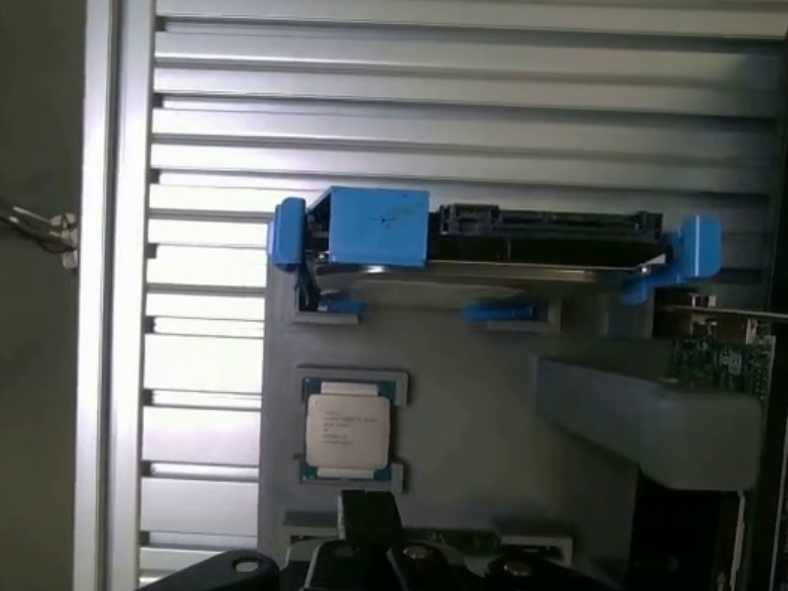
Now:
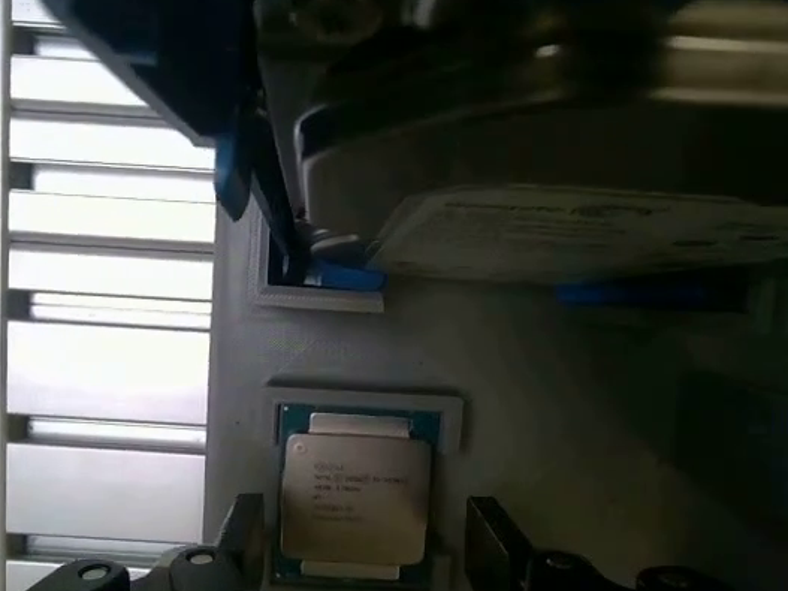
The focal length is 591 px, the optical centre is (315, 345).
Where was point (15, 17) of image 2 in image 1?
[151, 162]
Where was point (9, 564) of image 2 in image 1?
[143, 480]
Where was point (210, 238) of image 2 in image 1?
[263, 284]
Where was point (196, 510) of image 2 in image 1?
[255, 445]
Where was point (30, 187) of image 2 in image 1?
[156, 256]
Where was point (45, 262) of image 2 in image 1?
[166, 299]
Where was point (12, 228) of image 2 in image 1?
[148, 281]
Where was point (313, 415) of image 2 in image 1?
[323, 383]
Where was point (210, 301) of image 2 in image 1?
[263, 321]
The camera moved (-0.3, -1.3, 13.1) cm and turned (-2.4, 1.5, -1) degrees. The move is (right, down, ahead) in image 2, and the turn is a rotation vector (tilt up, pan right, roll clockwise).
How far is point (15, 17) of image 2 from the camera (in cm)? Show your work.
In image 1: (151, 162)
Lens distortion: small
Without the rotation = (151, 162) rotated by (2.4, -1.5, 1) degrees = (135, 130)
Parallax in x = 135 - 15 = 120 px
Pixels from centre = 135 - 315 = -180 px
Depth = (focal length · move right - pixels from centre · move ahead) / parallax = (591 · (-0.3) - (-180) · 13.1) / 120 = (-177.3 - (-2358)) / 120 = 2180.7 / 120 = 18.2 cm
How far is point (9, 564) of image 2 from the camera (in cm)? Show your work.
In image 1: (143, 480)
Lens distortion: small
Without the rotation = (143, 480) rotated by (2.4, -1.5, 1) degrees = (126, 452)
Parallax in x = 126 - 9 = 117 px
Pixels from centre = 126 - 315 = -189 px
Depth = (focal length · move right - pixels from centre · move ahead) / parallax = (591 · (-0.3) - (-189) · 13.1) / 117 = (-177.3 - (-2475.9)) / 117 = 2298.6 / 117 = 19.6 cm
